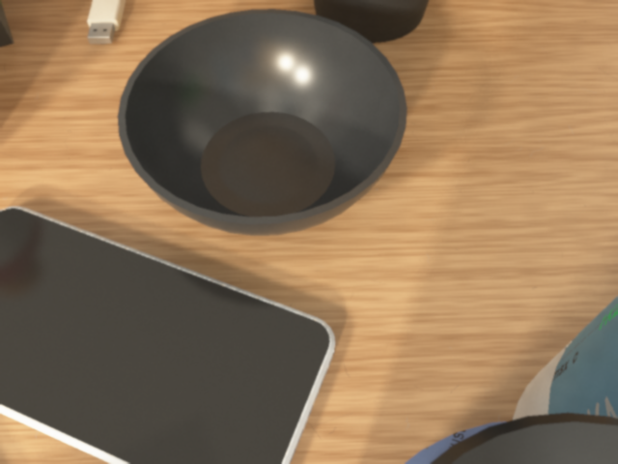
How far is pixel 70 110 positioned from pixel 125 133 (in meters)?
0.082

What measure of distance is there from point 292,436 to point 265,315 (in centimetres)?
4.7

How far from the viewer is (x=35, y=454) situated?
211 mm

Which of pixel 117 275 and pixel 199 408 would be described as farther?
pixel 117 275

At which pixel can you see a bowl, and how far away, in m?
(263,120), 0.288 m

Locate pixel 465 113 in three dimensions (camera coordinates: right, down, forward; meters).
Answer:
(0.078, -0.059, 0.297)

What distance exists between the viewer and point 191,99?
27.7 cm

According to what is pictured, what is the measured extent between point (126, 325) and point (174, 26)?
0.594 ft

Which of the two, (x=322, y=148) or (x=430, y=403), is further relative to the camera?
(x=322, y=148)

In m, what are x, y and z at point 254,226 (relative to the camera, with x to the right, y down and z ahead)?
(-0.020, -0.002, 0.214)

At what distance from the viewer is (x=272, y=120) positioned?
28.8cm

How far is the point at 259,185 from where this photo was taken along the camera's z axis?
268mm

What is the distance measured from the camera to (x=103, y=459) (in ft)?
0.674

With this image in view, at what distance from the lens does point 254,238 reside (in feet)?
0.848

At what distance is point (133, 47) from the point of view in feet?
1.053

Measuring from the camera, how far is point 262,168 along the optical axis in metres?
0.273

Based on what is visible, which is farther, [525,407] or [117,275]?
[117,275]

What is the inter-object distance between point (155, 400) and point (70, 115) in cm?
15.7
